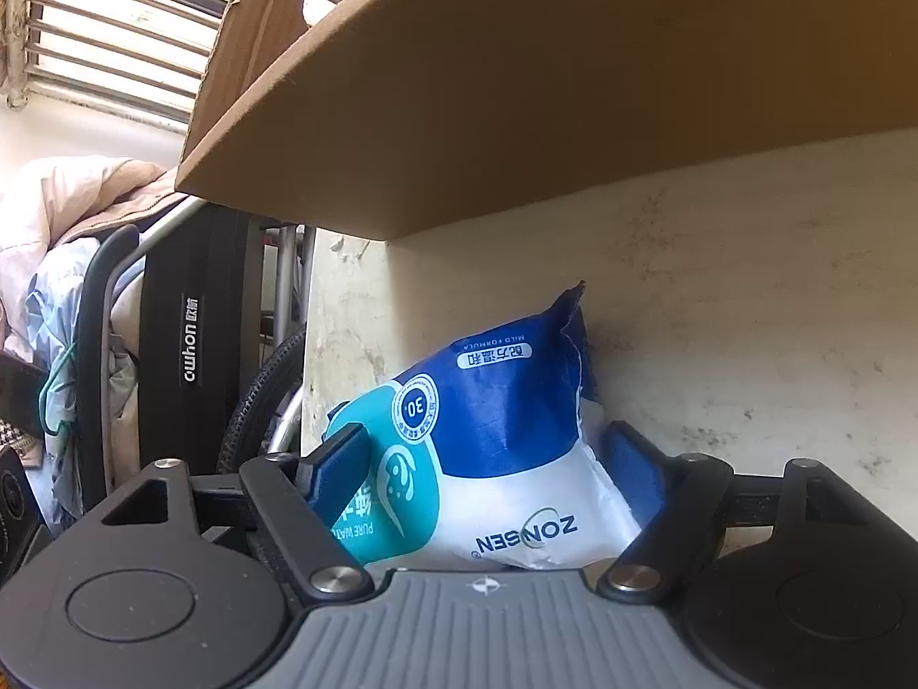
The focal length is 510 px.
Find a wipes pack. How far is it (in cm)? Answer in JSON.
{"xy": [484, 468], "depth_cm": 10.5}
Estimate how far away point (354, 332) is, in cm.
26.0
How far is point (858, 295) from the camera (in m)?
0.114
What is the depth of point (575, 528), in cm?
9.8
